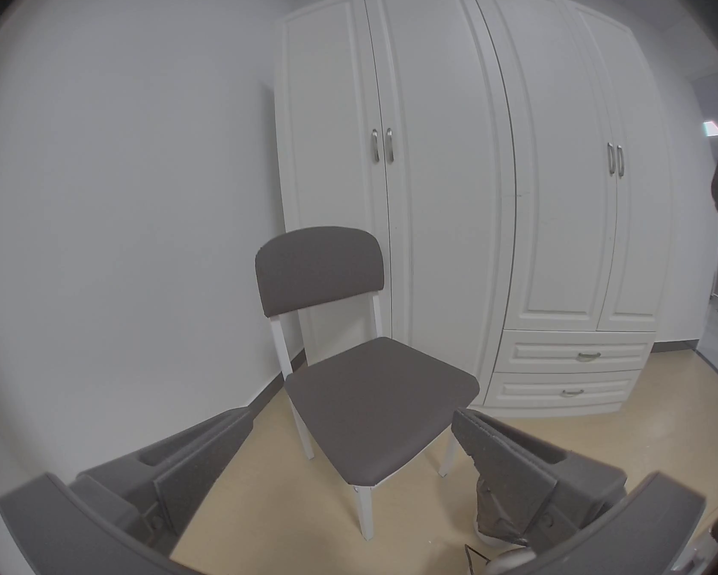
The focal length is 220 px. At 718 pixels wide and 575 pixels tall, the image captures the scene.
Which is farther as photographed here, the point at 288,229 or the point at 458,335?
the point at 288,229

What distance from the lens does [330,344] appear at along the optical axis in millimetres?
907

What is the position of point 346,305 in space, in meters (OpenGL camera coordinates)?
(-0.048, -0.067, -0.831)

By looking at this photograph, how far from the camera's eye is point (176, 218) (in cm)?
54.6

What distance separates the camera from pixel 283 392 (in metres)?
1.061

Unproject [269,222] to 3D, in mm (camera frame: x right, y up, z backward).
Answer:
(-410, 305, -967)

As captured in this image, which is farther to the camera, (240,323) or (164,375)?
(240,323)

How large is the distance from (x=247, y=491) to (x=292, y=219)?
100.6cm

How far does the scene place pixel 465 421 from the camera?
82 millimetres

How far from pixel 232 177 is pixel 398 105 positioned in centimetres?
64.2

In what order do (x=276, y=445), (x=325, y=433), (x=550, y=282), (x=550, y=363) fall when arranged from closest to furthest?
(x=325, y=433)
(x=550, y=282)
(x=550, y=363)
(x=276, y=445)

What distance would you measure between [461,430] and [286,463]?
2.930ft

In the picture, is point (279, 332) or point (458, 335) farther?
point (458, 335)

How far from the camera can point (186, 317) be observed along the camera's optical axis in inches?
23.45

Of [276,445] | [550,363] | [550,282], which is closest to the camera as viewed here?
[550,282]

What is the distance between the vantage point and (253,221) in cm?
87.1

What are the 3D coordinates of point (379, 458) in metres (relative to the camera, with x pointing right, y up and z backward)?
(0.037, -0.285, -0.310)

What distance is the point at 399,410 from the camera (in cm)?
41.5

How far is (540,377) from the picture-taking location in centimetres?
67.9

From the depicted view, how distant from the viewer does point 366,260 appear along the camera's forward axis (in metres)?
0.666

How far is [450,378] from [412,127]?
722 mm

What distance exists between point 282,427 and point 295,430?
6.9 cm

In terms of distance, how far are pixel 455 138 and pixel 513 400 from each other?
989 mm
